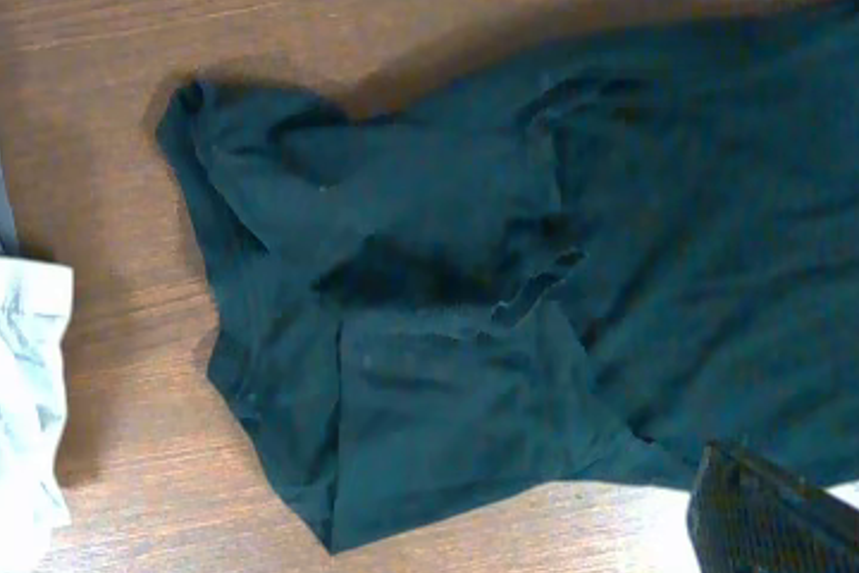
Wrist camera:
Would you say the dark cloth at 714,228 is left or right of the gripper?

right

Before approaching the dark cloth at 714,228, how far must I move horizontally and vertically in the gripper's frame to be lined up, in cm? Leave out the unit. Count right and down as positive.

[20.7, 11.4]

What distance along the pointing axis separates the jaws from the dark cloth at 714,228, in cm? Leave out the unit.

29.2

